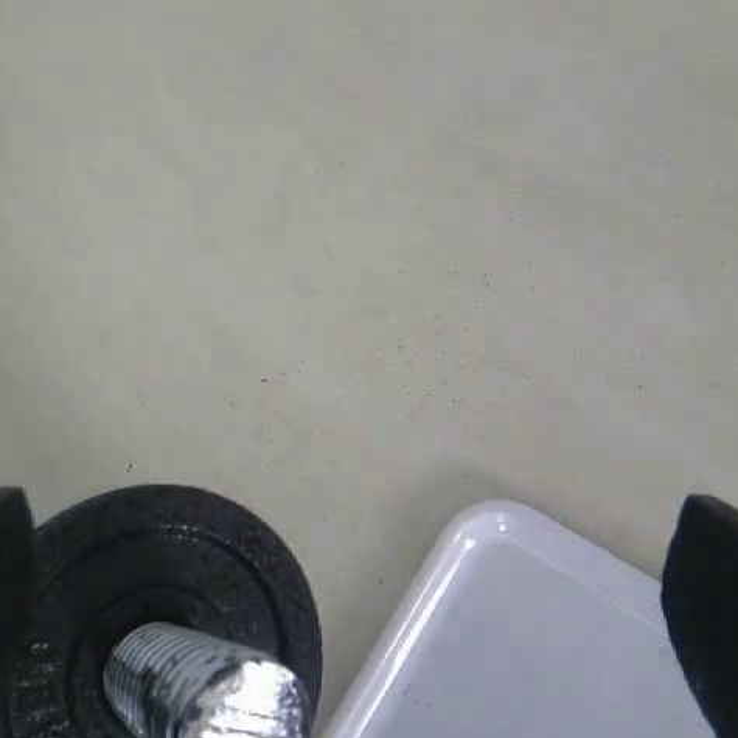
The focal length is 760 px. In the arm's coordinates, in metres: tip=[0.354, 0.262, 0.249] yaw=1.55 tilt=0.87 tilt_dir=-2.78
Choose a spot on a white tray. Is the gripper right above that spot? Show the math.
White tray: at (524, 637)
Where the gripper would land: (577, 642)
Error right in the picture ≈ -0.023 m
Error up in the picture ≈ 0.003 m
Picture right, in the arm's axes = (cos(yaw), sin(yaw)) = (cos(1.55), sin(1.55)) = (0.021, 1.000)
Picture up, in the arm's axes = (-sin(yaw), cos(yaw)) = (-1.000, 0.021)
Move = error right · picture right + error up · picture up = -0.023 · (0.021, 1.000) + 0.003 · (-1.000, 0.021) = (-0.003, -0.023) m
Goal = tip + move = (0.354, 0.262) + (-0.003, -0.023) = (0.351, 0.239) m
Distance to move = √((-0.003)² + (-0.023)²) = 0.023 m
Lined up (within 0.02 m)? 0.023 ≥ 0.02, so no
